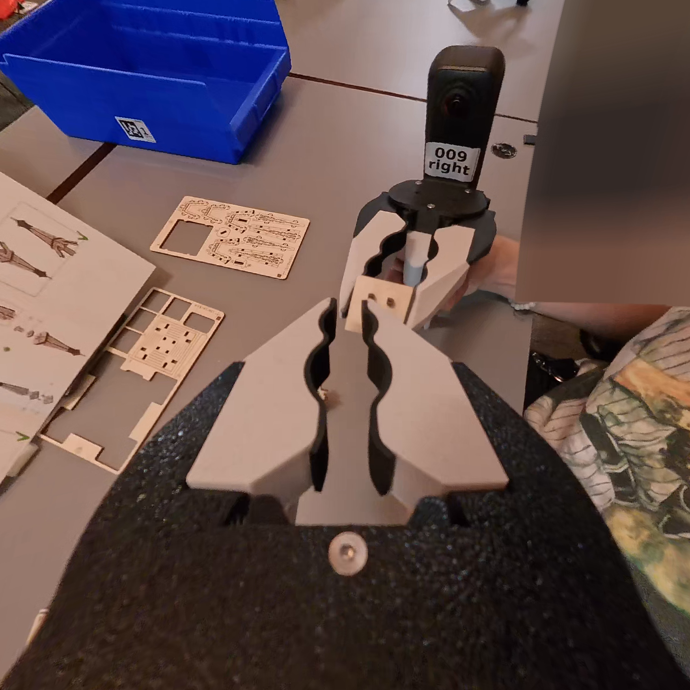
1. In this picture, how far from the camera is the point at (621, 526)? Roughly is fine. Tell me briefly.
Along the camera's viewing axis, the point at (621, 526) is 23 centimeters out.
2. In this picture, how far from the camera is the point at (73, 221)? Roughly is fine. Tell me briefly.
Along the camera's viewing axis, the point at (73, 221) is 29 centimeters out.
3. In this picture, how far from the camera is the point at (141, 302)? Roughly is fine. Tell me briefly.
Along the camera's viewing axis, the point at (141, 302) is 34 centimeters out.
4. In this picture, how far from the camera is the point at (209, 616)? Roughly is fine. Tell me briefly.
Along the camera's viewing axis, the point at (209, 616) is 5 centimeters out.
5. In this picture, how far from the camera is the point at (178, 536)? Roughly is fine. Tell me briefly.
Along the camera's viewing axis, the point at (178, 536) is 6 centimeters out.
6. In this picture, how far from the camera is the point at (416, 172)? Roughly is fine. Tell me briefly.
Along the camera's viewing axis, the point at (416, 172) is 42 centimeters out.
